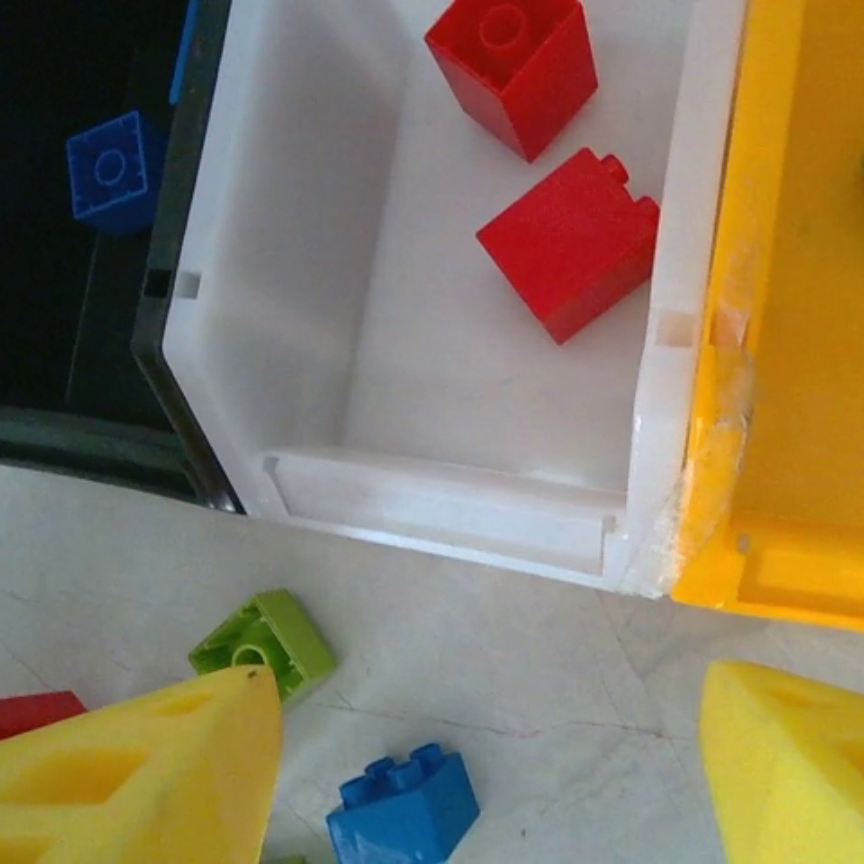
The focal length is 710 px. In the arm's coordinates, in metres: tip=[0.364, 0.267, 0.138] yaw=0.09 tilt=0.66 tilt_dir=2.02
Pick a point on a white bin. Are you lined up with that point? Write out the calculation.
White bin: at (432, 495)
Where the gripper would land if it went straight down: (594, 615)
Gap right in the picture ≈ -0.035 m
Gap up in the picture ≈ 0.033 m
Picture right, in the arm's axes = (cos(yaw), sin(yaw)) = (cos(0.09), sin(0.09)) = (0.996, 0.090)
Picture up, in the arm's axes = (-sin(yaw), cos(yaw)) = (-0.090, 0.996)
Move = gap right × picture right + gap up × picture up = -0.035 × (0.996, 0.090) + 0.033 × (-0.090, 0.996) = (-0.038, 0.030) m
Goal = tip + move = (0.364, 0.267) + (-0.038, 0.030) = (0.326, 0.297) m
Length of the move = √((-0.038)² + 0.030²) = 0.048 m
Lined up (within 0.02 m)? 0.048 ≥ 0.02, so no
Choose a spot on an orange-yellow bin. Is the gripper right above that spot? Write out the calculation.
Orange-yellow bin: at (845, 560)
Where the gripper would land if it went straight down: (594, 615)
Gap right in the picture ≈ 0.059 m
Gap up in the picture ≈ 0.017 m
Picture right, in the arm's axes = (cos(yaw), sin(yaw)) = (cos(0.09), sin(0.09)) = (0.996, 0.090)
Picture up, in the arm's axes = (-sin(yaw), cos(yaw)) = (-0.090, 0.996)
Move = gap right × picture right + gap up × picture up = 0.059 × (0.996, 0.090) + 0.017 × (-0.090, 0.996) = (0.057, 0.022) m
Goal = tip + move = (0.364, 0.267) + (0.057, 0.022) = (0.421, 0.289) m
Length of the move = √(0.057² + 0.022²) = 0.061 m
Lined up (within 0.02 m)? 0.061 ≥ 0.02, so no
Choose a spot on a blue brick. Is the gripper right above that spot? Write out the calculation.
Blue brick: at (112, 166)
Where the gripper would land if it went straight down: (594, 615)
Gap right in the picture ≈ -0.163 m
Gap up in the picture ≈ 0.155 m
Picture right, in the arm's axes = (cos(yaw), sin(yaw)) = (cos(0.09), sin(0.09)) = (0.996, 0.090)
Picture up, in the arm's axes = (-sin(yaw), cos(yaw)) = (-0.090, 0.996)
Move = gap right × picture right + gap up × picture up = -0.163 × (0.996, 0.090) + 0.155 × (-0.090, 0.996) = (-0.176, 0.140) m
Goal = tip + move = (0.364, 0.267) + (-0.176, 0.140) = (0.188, 0.407) m
Length of the move = √((-0.176)² + 0.140²) = 0.225 m
Lined up (within 0.02 m)? 0.225 ≥ 0.02, so no
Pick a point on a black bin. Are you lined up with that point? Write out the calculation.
Black bin: at (17, 270)
Where the gripper would land if it went straight down: (594, 615)
Gap right in the picture ≈ -0.192 m
Gap up in the picture ≈ 0.117 m
Picture right, in the arm's axes = (cos(yaw), sin(yaw)) = (cos(0.09), sin(0.09)) = (0.996, 0.090)
Picture up, in the arm's axes = (-sin(yaw), cos(yaw)) = (-0.090, 0.996)
Move = gap right × picture right + gap up × picture up = -0.192 × (0.996, 0.090) + 0.117 × (-0.090, 0.996) = (-0.202, 0.099) m
Goal = tip + move = (0.364, 0.267) + (-0.202, 0.099) = (0.162, 0.366) m
Length of the move = √((-0.202)² + 0.099²) = 0.225 m
Lined up (within 0.02 m)? 0.225 ≥ 0.02, so no
